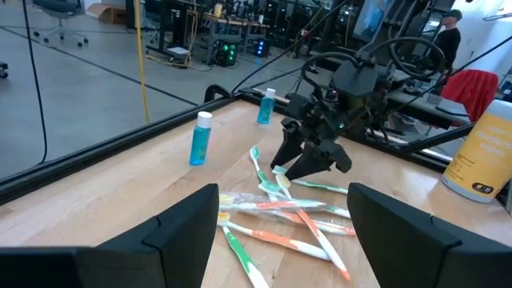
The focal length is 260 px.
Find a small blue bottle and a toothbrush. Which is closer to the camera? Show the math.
Small blue bottle: pixel (203, 126), depth: about 41.6 cm
Toothbrush: pixel (298, 245), depth: about 32.8 cm
Compare the depths: 32.8 < 41.6
Closer to the camera: toothbrush
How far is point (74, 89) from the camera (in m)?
2.607
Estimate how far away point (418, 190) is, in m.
0.562
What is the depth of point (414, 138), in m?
0.826
